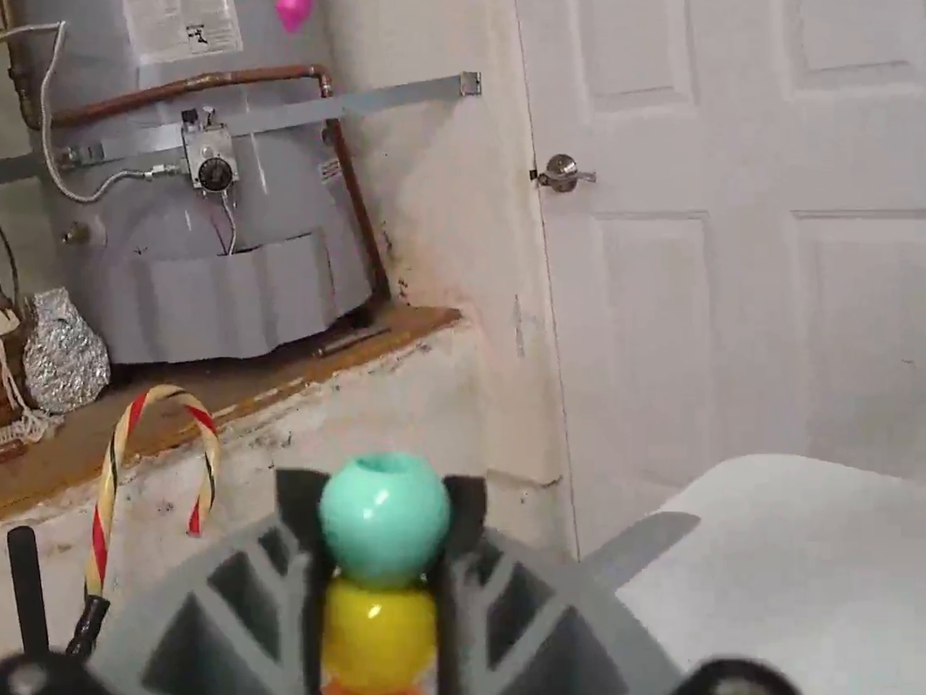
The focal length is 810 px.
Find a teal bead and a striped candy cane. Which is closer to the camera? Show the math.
Teal bead: at (382, 509), depth: about 10.9 cm
Striped candy cane: at (108, 480), depth: about 98.5 cm
Depths: 10.9 < 98.5
Closer: teal bead
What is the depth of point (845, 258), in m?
1.171
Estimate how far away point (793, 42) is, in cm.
113.9
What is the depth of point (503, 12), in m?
1.452
